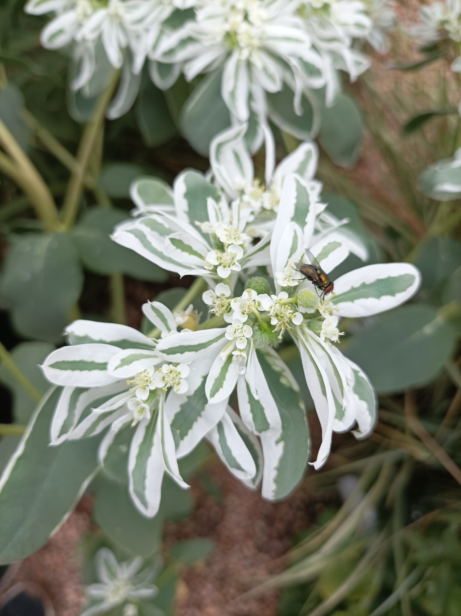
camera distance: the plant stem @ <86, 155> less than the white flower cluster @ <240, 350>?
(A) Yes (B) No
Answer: (B)
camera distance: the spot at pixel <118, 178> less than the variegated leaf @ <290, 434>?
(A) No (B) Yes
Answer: (A)
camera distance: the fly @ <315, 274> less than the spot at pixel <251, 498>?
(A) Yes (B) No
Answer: (A)
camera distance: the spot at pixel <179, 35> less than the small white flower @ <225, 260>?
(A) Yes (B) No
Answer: (B)
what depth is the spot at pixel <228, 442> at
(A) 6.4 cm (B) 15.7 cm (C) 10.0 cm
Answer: (C)
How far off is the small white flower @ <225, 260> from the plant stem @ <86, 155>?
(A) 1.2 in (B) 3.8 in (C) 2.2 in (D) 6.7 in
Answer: (B)
